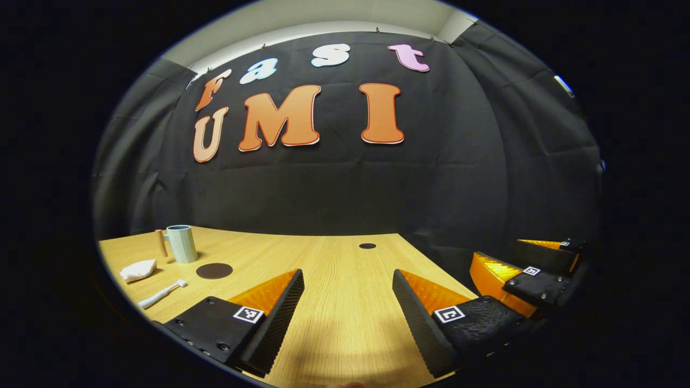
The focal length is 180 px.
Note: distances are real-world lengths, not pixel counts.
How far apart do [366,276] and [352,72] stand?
95.1cm

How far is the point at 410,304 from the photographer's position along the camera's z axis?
0.090 m

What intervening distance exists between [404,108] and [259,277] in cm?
87.1

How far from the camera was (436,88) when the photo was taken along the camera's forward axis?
22.35 inches

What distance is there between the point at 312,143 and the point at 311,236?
0.454 meters

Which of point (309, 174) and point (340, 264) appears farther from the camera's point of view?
point (309, 174)

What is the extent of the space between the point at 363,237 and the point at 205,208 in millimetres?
867

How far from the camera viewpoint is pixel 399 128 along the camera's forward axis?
2.132ft

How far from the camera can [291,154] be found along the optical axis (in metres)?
0.687

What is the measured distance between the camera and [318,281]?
34.1 centimetres

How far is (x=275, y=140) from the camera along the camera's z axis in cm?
67.1

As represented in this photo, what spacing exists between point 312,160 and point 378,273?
540mm

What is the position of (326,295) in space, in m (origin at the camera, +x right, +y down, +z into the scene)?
(-0.035, 0.212, 0.282)

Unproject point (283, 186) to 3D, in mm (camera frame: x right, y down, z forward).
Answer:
(-268, -57, 712)

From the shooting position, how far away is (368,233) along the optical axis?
2.385 feet

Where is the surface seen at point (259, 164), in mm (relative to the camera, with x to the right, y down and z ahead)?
(-389, -170, 699)

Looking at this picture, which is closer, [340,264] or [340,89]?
[340,264]

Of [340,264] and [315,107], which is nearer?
[340,264]

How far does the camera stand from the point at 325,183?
70.7cm

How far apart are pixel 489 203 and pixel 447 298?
66.9 centimetres

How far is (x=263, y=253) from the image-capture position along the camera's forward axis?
1.638 feet
